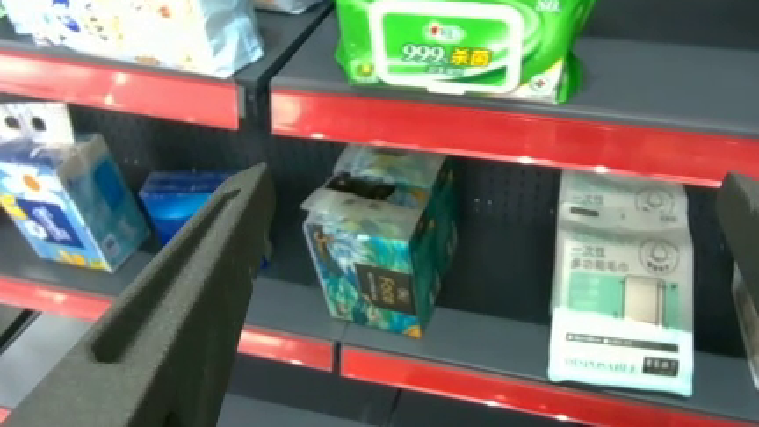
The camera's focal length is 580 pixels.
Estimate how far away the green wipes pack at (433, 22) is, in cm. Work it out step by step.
Real size ≈ 17.9 cm
Opposite edges: (340, 20), (582, 27)
Size in the image = √((582 - 340)² + (27 - 20)²) = 242 px
Distance from the camera = focal length · real size / size in the image = 580 · 17.9 / 242 = 42.9 cm
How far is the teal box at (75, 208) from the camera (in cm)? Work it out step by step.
Real size ≈ 19.1 cm
Opposite edges: (32, 141), (115, 269)
Size in the image = √((115 - 32)² + (269 - 141)²) = 153 px
Distance from the camera = focal length · real size / size in the image = 580 · 19.1 / 153 = 72.4 cm
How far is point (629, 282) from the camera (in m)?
0.708
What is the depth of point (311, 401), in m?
1.012
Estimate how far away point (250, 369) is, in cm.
105.3
